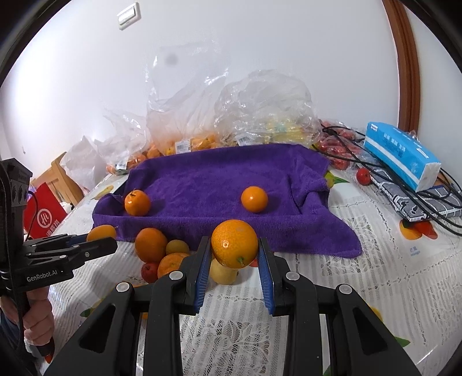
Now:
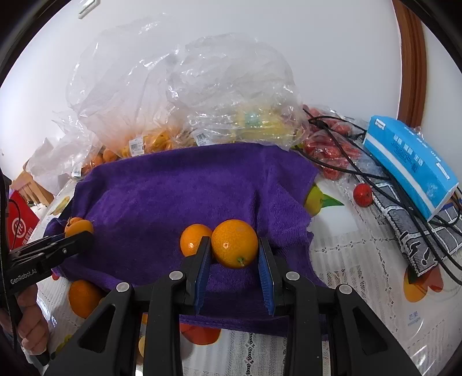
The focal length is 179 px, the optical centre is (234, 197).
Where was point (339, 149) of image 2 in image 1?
[345, 148]
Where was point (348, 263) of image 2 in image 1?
[356, 214]
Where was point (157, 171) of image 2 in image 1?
[206, 164]
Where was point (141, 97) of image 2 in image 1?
[194, 106]
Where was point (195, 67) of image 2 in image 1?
[243, 87]
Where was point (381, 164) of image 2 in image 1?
[377, 157]
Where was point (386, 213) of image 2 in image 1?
[381, 186]
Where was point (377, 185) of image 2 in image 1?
[374, 170]
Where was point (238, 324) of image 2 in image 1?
[286, 245]
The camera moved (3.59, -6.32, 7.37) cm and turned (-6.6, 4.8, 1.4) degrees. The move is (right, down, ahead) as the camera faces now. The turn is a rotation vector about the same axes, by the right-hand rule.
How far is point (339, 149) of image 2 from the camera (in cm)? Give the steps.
Same point in image 1: (345, 148)
Lens distortion: too large to triangulate
Depth by eye ≈ 20.6 cm
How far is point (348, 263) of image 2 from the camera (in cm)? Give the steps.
Same point in image 1: (356, 214)
Lens distortion: too large to triangulate
Depth by eye ≈ 12.7 cm
